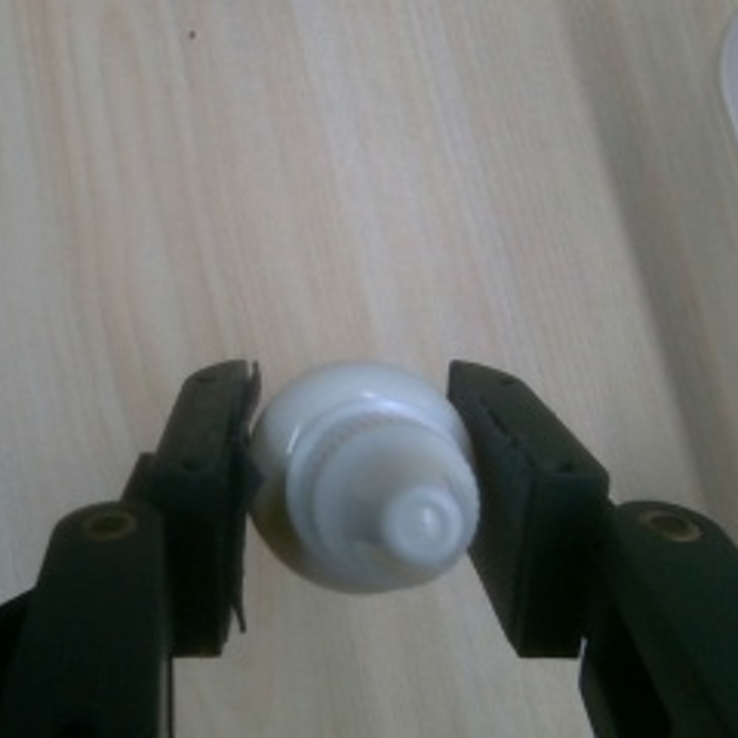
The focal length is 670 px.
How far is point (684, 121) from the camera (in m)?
0.169
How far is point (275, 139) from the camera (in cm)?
16.3
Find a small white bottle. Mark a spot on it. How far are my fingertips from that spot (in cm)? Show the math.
Where the fingertips would meet: pixel (337, 407), depth ≈ 11.2 cm
Small white bottle: pixel (364, 505), depth ≈ 7.4 cm
Ahead = object depth − fingertip depth = 7.4 − 11.2 = -3.8 cm
Right of the fingertips ≈ 0.0 cm
Down from the fingertips ≈ 0.9 cm
Straight-line distance = √(ahead² + right² + down²) = √((-3.8)² + 0.0² + 0.9²) = 3.9 cm
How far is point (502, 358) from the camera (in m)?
0.163
